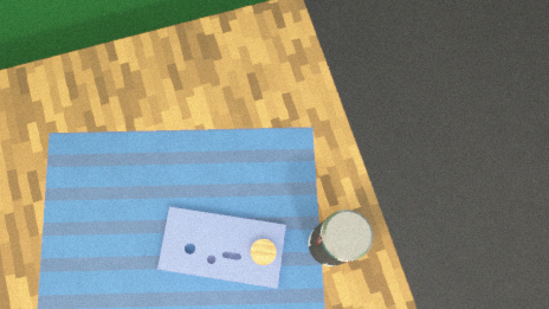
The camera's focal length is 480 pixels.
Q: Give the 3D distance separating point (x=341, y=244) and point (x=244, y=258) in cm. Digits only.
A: 16
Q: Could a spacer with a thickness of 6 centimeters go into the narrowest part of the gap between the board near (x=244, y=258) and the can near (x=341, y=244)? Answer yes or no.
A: No
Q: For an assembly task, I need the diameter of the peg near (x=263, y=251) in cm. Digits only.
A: 4
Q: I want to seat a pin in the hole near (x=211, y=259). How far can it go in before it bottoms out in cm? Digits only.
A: 1
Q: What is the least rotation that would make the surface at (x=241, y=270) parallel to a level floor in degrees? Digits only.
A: 0
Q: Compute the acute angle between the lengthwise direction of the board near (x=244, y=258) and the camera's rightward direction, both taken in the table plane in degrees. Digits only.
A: 8
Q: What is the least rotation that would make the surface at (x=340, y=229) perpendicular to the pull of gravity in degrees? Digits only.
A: 0
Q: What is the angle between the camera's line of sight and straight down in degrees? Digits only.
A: 18
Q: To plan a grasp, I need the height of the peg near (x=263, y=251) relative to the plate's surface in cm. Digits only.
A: 1
